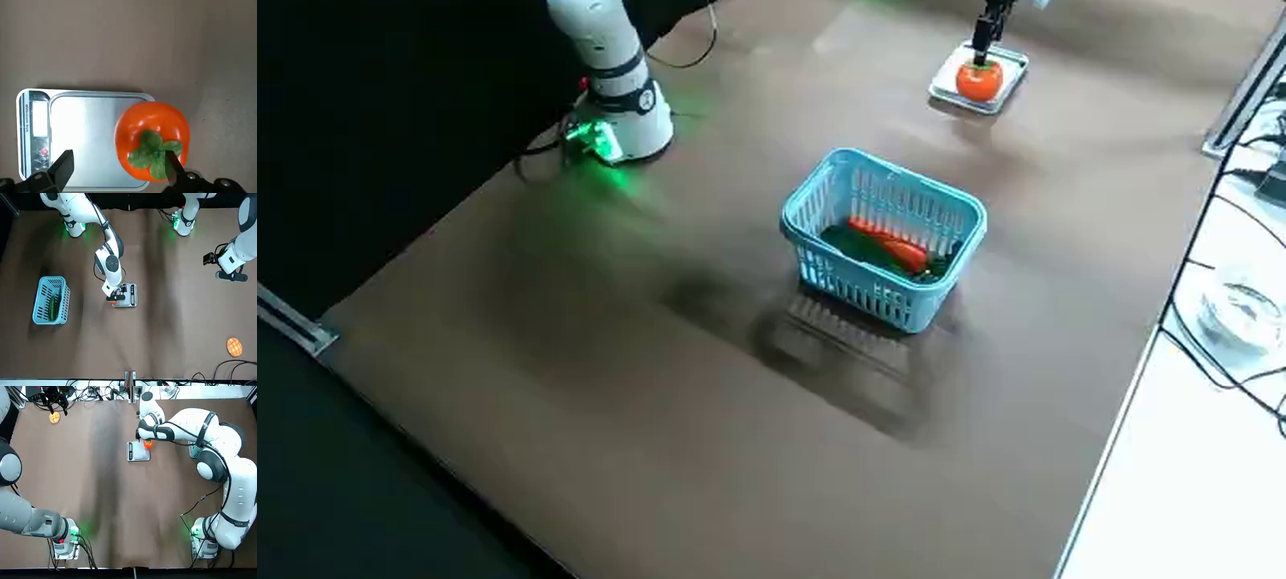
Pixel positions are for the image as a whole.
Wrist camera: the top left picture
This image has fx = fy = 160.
For a straight-on approach to the tomato at (152, 138), shift the end effector 3.1 cm right and 1.4 cm up.
The fingertips would draw even with the scale at (86, 138) after a forward move of 6.5 cm.
Relative to the jaws, the side-to-side position of the scale at (86, 138) is 5.3 cm left.
